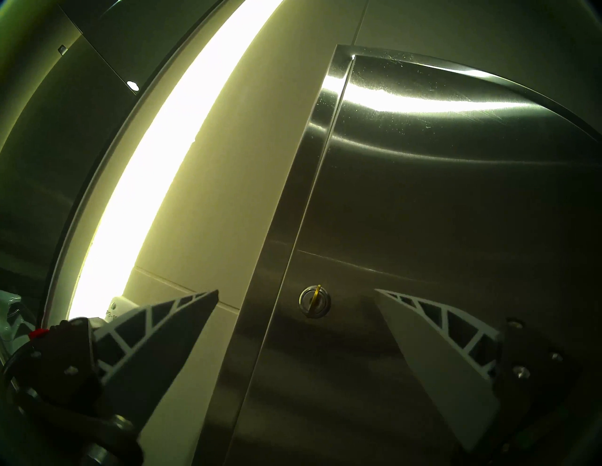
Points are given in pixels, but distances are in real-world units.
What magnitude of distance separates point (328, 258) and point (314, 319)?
45 millimetres

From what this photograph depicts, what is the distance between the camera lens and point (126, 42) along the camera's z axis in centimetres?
53.1

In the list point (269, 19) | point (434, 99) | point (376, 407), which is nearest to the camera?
point (376, 407)

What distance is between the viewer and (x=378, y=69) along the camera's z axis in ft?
0.717

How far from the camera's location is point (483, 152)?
0.562 feet

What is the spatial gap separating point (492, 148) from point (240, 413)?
293 millimetres

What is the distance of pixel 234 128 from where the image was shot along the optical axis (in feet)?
0.762

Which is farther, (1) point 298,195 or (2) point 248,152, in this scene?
(2) point 248,152

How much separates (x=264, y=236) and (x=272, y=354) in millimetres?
90

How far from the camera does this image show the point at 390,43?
9.22 inches

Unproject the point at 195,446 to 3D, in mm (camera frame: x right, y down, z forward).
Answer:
(-80, 172, 146)

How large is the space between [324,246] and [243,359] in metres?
0.102

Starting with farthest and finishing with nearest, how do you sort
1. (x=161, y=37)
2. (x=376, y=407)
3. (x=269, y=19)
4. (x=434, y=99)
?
1. (x=161, y=37)
2. (x=269, y=19)
3. (x=434, y=99)
4. (x=376, y=407)

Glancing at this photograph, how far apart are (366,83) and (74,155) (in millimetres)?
712

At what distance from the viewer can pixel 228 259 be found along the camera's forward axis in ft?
0.619

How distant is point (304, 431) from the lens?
13.7cm

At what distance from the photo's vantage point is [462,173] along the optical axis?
170mm

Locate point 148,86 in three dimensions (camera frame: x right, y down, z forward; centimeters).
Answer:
(-14.7, -14.3, 19.8)

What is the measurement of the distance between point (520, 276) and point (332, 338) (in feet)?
0.478

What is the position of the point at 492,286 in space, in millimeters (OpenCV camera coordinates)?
(138, 39, 142)

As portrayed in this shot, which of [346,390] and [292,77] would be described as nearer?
[346,390]

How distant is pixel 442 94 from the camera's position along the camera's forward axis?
0.641ft

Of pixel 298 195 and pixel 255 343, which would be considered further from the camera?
pixel 298 195
